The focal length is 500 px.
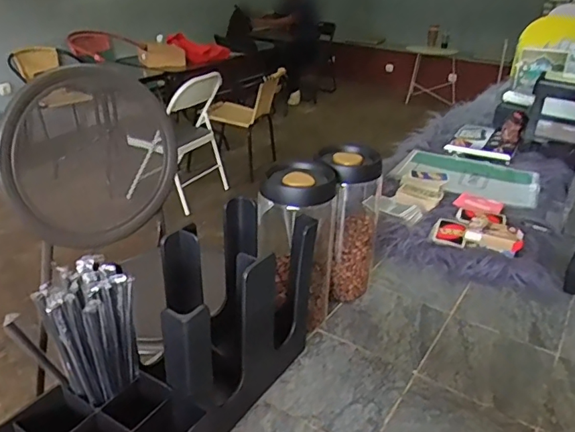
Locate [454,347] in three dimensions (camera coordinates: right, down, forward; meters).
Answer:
(0.232, 0.183, 0.702)

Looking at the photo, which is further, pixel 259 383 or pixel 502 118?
pixel 502 118

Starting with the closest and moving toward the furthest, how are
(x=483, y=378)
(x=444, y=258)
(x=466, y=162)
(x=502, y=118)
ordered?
(x=483, y=378) → (x=444, y=258) → (x=466, y=162) → (x=502, y=118)

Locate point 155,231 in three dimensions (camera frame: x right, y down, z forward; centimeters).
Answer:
(-36.5, 4.2, 139.2)

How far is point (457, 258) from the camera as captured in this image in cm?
88.6

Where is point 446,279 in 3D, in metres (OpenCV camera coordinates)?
(0.271, 0.108, 0.858)

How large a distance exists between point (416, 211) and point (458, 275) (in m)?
0.21

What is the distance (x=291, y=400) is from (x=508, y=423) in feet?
0.85

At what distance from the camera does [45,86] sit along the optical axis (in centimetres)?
115.0

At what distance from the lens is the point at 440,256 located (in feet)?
2.96

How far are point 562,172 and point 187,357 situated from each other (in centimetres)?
113.8

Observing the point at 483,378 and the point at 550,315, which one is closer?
the point at 483,378

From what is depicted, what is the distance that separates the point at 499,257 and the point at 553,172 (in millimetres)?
547

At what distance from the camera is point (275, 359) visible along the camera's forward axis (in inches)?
24.59

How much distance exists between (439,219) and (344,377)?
465 millimetres

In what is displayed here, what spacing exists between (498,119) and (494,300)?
0.90 metres

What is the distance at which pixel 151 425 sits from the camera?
491 mm

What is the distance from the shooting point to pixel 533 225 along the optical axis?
101.0cm

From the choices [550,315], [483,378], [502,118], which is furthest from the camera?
[502,118]

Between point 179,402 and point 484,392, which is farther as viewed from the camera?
point 484,392

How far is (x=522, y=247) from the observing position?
88.5 centimetres

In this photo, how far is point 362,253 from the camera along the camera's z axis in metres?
0.76

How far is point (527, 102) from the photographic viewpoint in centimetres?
150.6
